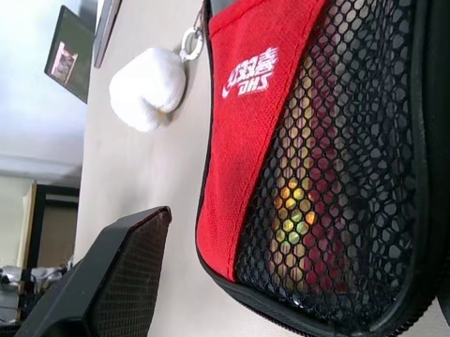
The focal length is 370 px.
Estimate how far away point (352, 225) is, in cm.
9.1
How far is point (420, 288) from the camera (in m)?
0.079
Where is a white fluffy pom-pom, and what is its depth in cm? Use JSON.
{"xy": [147, 86], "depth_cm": 26.7}
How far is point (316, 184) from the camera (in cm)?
10.4
